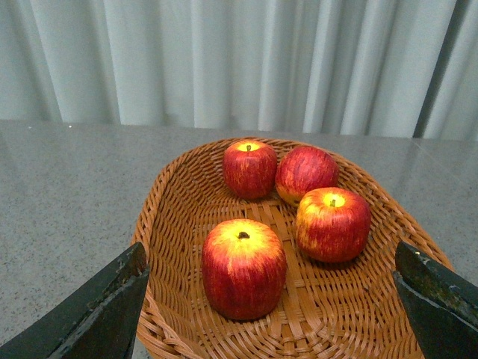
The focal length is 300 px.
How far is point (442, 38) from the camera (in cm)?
54.6
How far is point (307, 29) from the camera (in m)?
0.59
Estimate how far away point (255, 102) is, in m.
0.66
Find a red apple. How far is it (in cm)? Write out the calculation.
Pixel: (243, 259)
Edge pixels: (244, 219), (244, 319)
Span in pixels = 319 - 219 = 100 px
Physical span: about 7.6 cm
Depth = focal length * physical span / span in pixels = 300 * 7.6 / 100 = 22.8 cm
